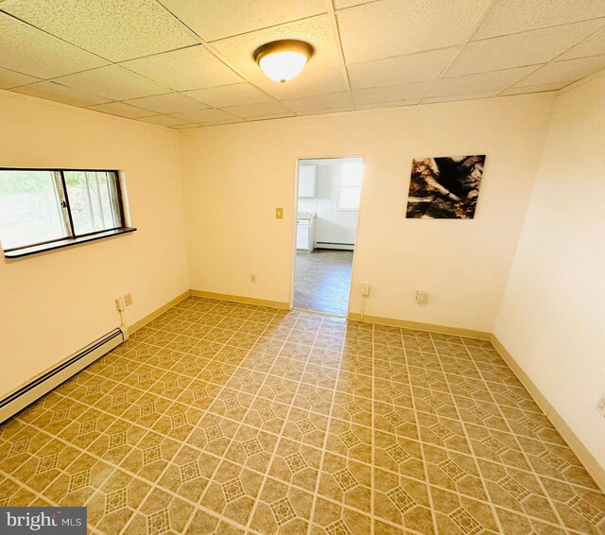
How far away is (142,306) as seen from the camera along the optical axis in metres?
3.16

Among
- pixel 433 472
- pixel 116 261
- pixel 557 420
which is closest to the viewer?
pixel 433 472

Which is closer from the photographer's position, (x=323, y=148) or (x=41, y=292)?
(x=41, y=292)

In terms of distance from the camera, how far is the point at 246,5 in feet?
3.52

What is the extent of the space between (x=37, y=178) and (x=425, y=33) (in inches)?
116

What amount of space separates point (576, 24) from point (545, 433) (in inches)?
98.4

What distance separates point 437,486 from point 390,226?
7.61 ft

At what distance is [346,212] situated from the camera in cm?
697

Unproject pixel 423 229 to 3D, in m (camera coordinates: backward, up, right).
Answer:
(-2.89, 0.43, 1.36)

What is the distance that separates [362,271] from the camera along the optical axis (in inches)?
127

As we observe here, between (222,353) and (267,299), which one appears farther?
(267,299)

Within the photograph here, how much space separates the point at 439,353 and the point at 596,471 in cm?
129

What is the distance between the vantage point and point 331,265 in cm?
587

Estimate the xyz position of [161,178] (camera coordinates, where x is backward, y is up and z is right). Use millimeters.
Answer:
(-3266, 1141, -1806)

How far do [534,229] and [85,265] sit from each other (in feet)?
14.0

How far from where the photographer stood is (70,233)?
2.35 metres

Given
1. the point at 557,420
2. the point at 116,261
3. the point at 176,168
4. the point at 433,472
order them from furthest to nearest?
1. the point at 176,168
2. the point at 116,261
3. the point at 557,420
4. the point at 433,472

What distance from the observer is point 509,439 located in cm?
181

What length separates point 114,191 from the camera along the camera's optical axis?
280cm

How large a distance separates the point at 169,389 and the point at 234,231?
2.14m

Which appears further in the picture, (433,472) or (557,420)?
(557,420)

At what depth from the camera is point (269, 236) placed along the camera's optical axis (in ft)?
11.5

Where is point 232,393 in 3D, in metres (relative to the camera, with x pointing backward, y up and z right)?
(-2.15, -1.06, -0.59)
